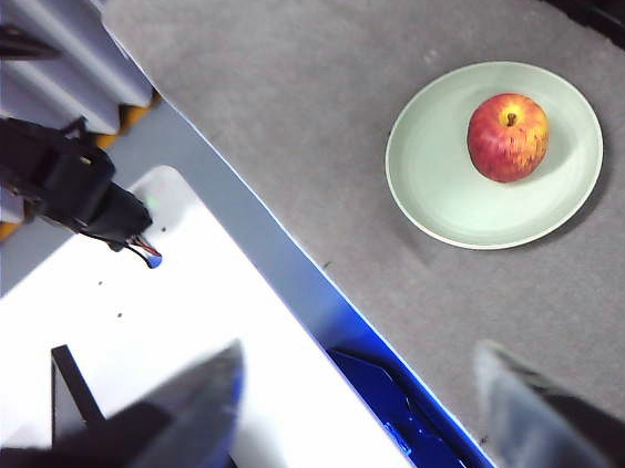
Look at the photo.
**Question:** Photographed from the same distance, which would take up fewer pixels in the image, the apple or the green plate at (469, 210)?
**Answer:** The apple.

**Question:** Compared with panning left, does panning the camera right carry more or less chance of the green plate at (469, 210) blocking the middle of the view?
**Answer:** More.

